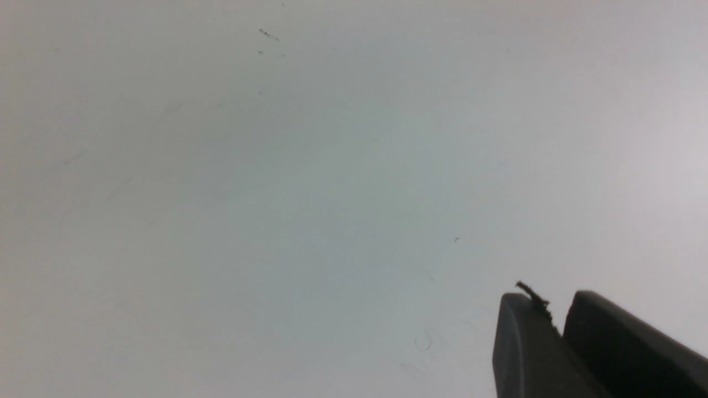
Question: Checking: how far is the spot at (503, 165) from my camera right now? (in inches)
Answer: About 13 inches

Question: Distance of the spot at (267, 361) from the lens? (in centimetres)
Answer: About 29 centimetres

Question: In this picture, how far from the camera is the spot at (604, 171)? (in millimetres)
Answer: About 338 millimetres

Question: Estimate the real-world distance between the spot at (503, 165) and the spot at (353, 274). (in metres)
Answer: About 0.12 metres

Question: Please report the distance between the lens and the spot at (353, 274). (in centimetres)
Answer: About 31 centimetres

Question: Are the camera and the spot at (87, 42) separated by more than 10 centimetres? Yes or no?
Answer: Yes

